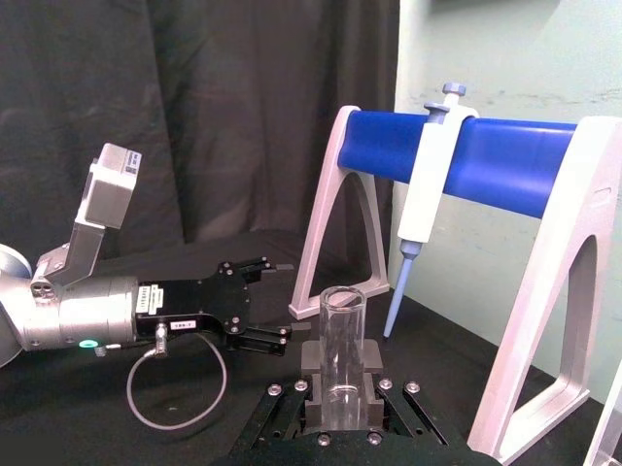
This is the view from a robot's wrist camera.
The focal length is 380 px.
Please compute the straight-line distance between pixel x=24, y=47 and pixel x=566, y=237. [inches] Approx. 27.0 inches.
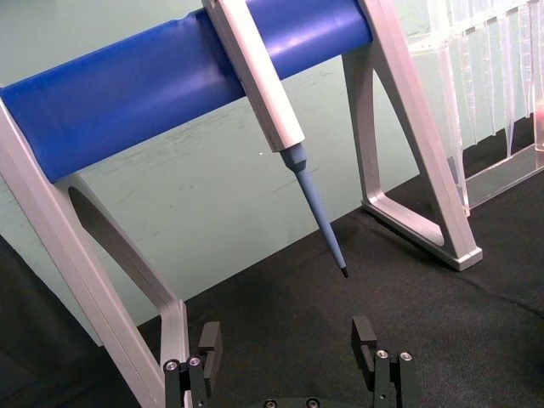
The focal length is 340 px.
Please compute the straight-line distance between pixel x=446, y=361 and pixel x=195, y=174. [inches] Approx. 21.0 inches.
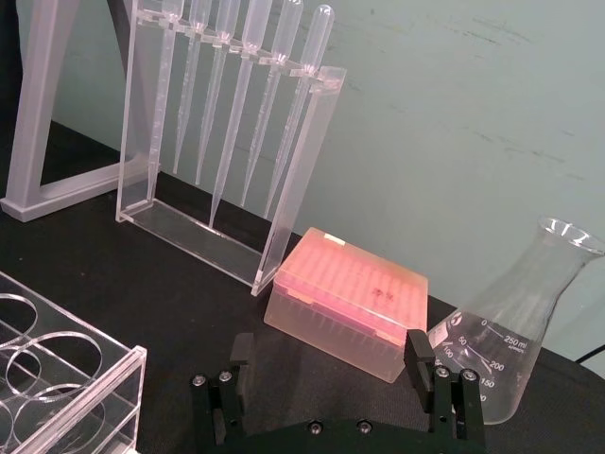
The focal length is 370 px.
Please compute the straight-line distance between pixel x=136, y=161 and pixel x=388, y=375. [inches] Approx. 11.2 inches.
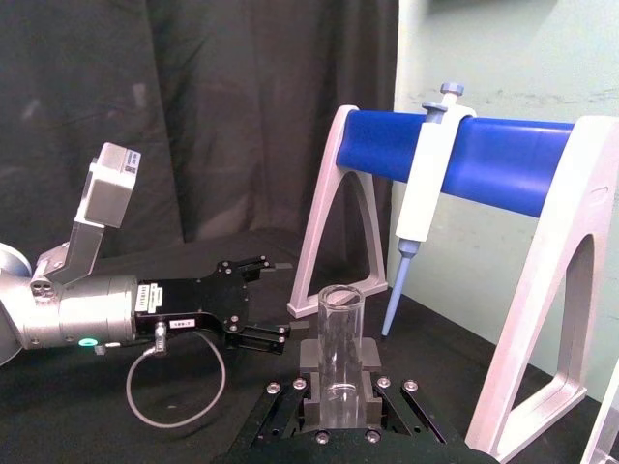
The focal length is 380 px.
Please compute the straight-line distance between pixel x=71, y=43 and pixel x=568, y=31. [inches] Approx. 29.2 inches.
